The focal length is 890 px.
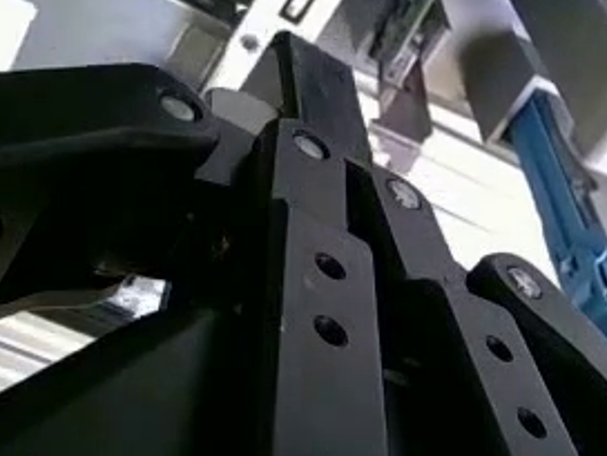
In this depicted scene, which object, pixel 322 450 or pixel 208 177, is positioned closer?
pixel 322 450

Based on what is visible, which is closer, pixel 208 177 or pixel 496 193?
pixel 208 177

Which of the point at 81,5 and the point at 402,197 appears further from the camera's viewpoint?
the point at 81,5

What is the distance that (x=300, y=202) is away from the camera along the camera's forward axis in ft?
0.34

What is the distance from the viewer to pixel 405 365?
0.10 metres

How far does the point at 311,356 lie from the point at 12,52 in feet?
0.54

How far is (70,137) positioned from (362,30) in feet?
0.91

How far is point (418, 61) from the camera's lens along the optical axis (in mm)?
334

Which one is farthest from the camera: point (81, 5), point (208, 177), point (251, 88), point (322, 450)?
point (81, 5)

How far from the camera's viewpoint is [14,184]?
0.297ft

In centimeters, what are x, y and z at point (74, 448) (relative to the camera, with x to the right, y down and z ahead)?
(-1.7, 1.6, 6.8)

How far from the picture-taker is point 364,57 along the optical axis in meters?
0.34

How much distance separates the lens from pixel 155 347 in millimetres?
81

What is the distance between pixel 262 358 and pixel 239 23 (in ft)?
0.43

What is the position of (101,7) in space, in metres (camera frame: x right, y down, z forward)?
(-0.049, -0.053, 0.209)

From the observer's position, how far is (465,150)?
427 mm

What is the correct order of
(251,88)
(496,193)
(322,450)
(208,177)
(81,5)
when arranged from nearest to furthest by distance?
(322,450)
(208,177)
(251,88)
(81,5)
(496,193)

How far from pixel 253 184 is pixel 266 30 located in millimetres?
96

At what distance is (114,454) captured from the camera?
2.72 inches

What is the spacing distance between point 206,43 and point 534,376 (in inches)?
5.61

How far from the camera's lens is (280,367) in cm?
7.5

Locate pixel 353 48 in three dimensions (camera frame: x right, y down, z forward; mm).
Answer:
(22, -78, 379)

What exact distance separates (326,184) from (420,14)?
194 mm
